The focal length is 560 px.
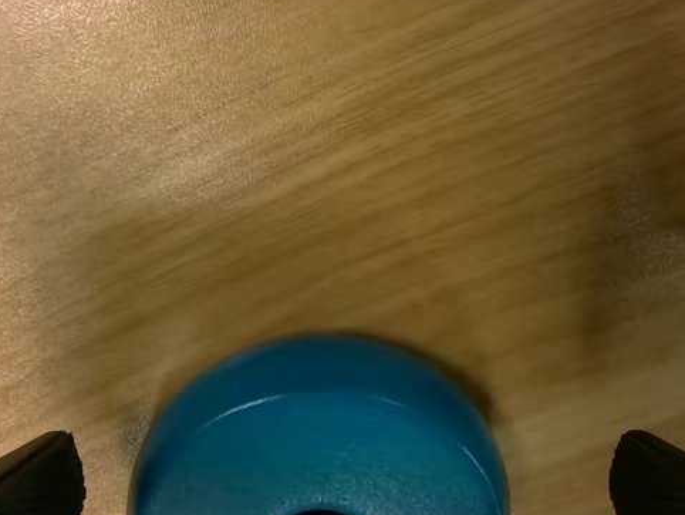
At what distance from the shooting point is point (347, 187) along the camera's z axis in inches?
3.68

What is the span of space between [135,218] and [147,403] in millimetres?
36

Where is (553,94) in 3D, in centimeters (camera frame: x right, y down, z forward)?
(3.4, -2.6, 9.0)

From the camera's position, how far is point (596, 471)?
0.112 metres

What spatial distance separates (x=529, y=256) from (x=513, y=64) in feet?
0.106

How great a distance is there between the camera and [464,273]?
0.099 meters

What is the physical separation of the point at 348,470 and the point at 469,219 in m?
0.046

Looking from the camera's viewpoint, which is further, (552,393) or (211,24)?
(552,393)

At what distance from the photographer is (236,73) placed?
0.088 metres

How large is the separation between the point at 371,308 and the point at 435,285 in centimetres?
1.2

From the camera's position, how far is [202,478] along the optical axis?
86 millimetres

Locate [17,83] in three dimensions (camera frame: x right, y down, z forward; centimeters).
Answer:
(-5.1, -2.7, 8.7)

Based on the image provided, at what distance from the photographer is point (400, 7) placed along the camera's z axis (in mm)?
86

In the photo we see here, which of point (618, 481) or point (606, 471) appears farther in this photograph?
point (606, 471)

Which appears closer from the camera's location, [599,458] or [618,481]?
[618,481]

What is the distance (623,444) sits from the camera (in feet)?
0.259

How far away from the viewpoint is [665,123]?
9.2 cm

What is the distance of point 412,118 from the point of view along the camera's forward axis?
3.57 inches

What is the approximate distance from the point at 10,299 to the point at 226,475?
0.050 m

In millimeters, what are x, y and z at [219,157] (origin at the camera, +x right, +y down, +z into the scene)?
(-20, -16, 91)
